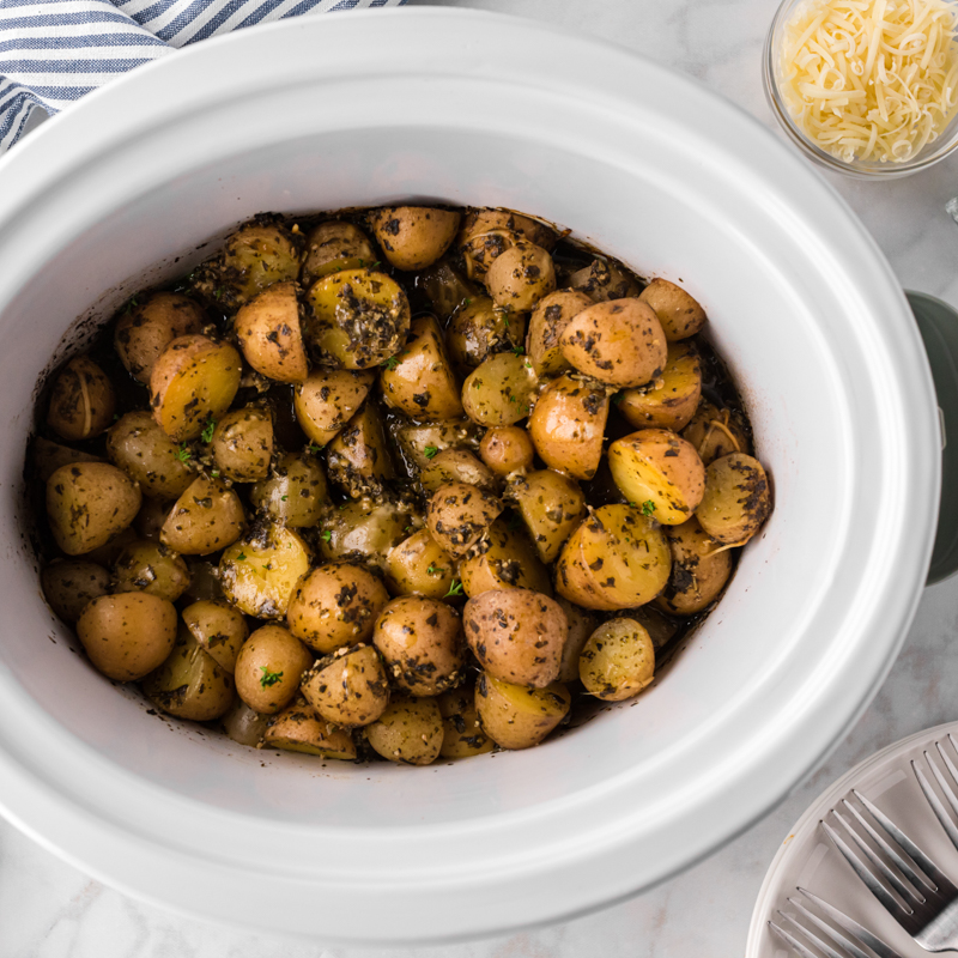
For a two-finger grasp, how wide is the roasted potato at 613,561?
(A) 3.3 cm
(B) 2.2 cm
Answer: A
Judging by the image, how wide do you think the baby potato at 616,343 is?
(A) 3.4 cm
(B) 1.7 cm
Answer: A
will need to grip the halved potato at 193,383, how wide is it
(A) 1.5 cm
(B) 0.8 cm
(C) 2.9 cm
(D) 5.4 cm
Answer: C
